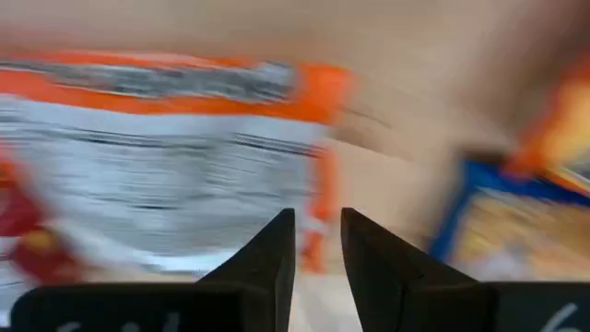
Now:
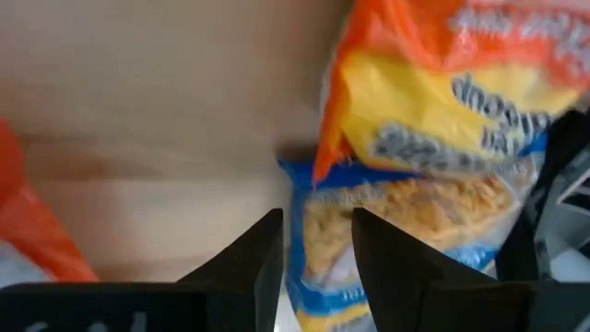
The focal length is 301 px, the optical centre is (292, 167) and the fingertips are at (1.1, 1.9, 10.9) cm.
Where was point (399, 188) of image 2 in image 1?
[571, 211]
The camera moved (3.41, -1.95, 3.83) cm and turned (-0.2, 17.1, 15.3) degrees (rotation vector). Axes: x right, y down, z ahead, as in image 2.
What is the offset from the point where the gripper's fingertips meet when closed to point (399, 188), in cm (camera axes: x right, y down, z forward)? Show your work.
In image 1: (571, 211)
Lens distortion: small
Corrected for the turn = (571, 211) rotated by (0.2, -17.1, -15.3) degrees = (439, 151)
Shift in x = 439 - 399 = 40 px
Pixels from centre = 439 - 292 = 147 px
Depth = (focal length * move right - pixels from centre * move ahead) / shift = (301 * 3.41 - 147 * 3.83) / 40 = (1026.41 - 563.01) / 40 = 463.4 / 40 = 11.6 cm
Right of the camera = (x - centre x) * depth / focal length = (399 - 292) * 11.6 / 301 = 4.1 cm
Down from the camera = (y - centre y) * depth / focal length = (188 - 167) * 11.6 / 301 = 0.8 cm
From the fingertips = (right, down, depth) - fingertips = (4.1, 0.8, 11.6) - (1.1, 1.9, 10.9) = (3.0, -1.1, 0.7) cm
If I closed now, would that point be between the fingertips? maybe
